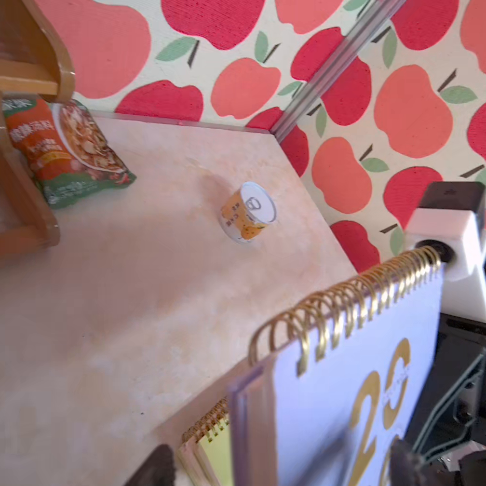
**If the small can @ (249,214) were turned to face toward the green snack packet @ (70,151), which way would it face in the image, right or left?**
Left.

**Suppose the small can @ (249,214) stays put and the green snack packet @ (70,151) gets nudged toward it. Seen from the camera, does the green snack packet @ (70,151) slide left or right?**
Right.

